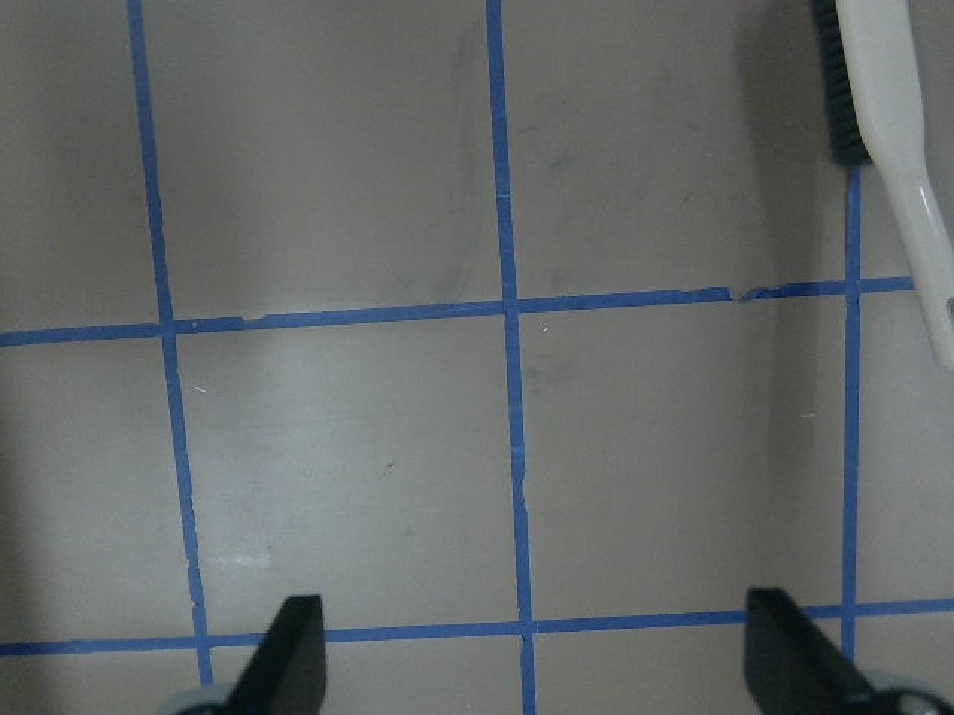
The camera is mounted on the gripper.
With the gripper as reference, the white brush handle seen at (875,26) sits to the right.
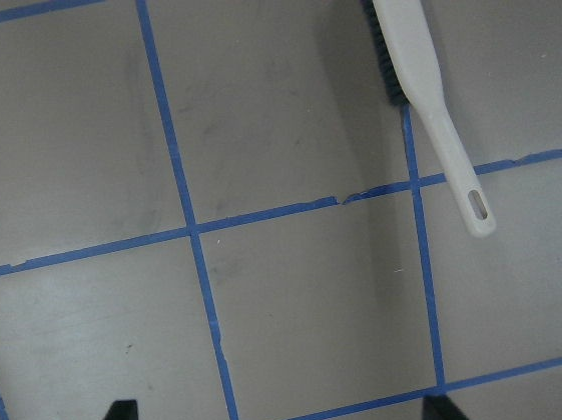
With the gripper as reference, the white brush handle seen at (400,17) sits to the right.
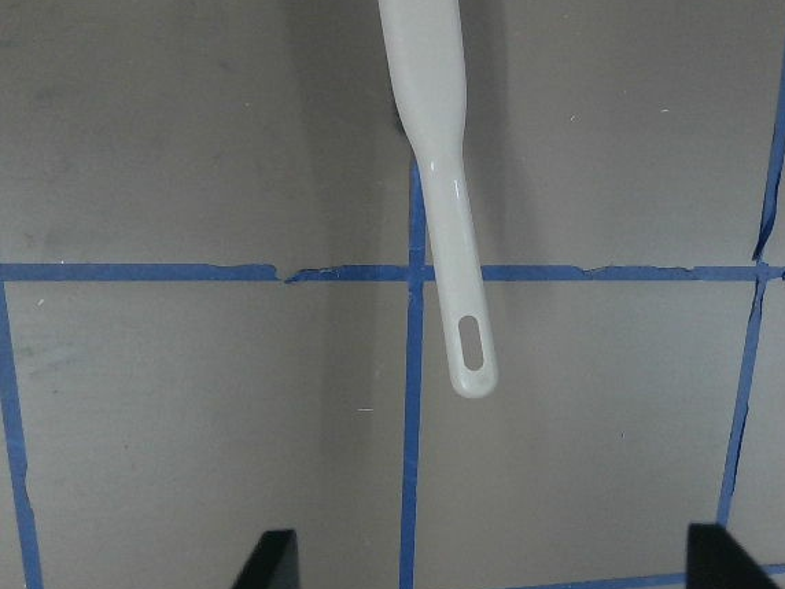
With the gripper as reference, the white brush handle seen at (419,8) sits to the left.
